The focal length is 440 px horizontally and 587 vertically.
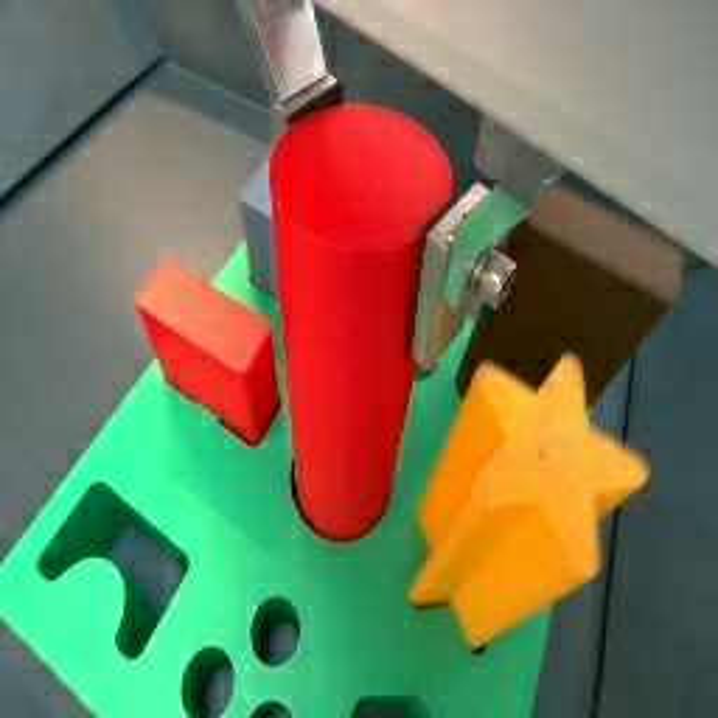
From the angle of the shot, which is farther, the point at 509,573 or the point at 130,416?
the point at 130,416

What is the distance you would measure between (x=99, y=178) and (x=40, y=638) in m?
0.294

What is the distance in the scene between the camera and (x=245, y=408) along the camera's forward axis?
0.689ft

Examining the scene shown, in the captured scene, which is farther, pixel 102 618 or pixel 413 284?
pixel 102 618

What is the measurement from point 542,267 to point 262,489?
0.500 ft

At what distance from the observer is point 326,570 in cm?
20.8

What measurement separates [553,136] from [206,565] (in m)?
0.196

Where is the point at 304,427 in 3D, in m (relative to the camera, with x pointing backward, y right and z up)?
(-0.175, -0.019, -0.021)

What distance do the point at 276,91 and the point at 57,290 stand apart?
10.53 inches

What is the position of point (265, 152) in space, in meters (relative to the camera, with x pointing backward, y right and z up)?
(-0.406, -0.080, 0.144)

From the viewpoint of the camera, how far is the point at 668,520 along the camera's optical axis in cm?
25.5

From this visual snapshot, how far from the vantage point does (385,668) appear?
0.192 m

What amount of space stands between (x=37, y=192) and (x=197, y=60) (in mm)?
180

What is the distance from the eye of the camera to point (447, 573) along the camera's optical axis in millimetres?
169

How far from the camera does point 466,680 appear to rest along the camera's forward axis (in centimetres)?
19.2

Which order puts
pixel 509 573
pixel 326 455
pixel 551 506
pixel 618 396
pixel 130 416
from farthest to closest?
pixel 618 396 → pixel 130 416 → pixel 326 455 → pixel 509 573 → pixel 551 506

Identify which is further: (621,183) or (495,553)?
(495,553)

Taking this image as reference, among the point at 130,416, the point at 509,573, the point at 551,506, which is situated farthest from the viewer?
the point at 130,416

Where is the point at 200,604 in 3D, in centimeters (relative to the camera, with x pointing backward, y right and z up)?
(-19.8, -6.8, -8.4)

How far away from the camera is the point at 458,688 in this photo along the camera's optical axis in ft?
0.625

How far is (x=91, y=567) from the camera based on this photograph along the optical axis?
7.90 inches

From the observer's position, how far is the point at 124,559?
0.249 m

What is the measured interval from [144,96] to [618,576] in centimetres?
49.7
